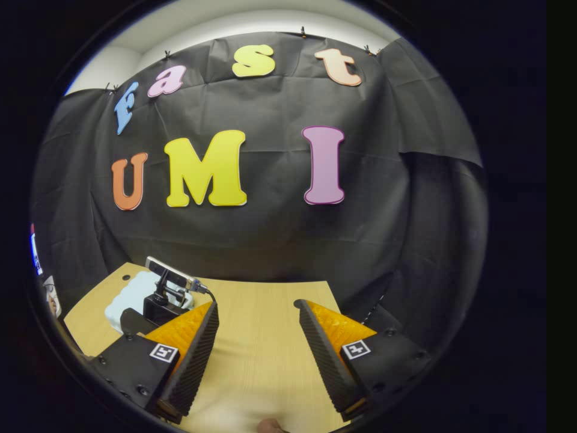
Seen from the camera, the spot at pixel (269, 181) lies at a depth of 28.3 in.
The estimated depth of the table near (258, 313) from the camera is 24.5 in.
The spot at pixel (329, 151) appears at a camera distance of 27.6 in.
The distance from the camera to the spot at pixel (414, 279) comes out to 29.0 in.
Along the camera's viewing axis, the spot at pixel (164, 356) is 2.1 in out.
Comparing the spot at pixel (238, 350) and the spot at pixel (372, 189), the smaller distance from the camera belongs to the spot at pixel (238, 350).
